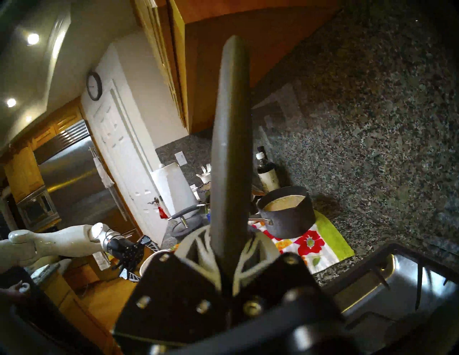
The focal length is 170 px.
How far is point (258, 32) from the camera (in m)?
0.264
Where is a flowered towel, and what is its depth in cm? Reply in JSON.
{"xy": [322, 247], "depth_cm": 37.2}
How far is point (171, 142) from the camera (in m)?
1.451
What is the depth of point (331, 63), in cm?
31.7
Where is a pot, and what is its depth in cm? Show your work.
Pixel: (287, 223)
Opposite edges: (255, 220), (312, 206)
Apparent size = √((312 − 255)² + (220 − 206)²) = 59 px
True size ≈ 15.7 cm
Depth = focal length × true size ÷ apparent size = 170 × 15.7 ÷ 59 = 45.2 cm
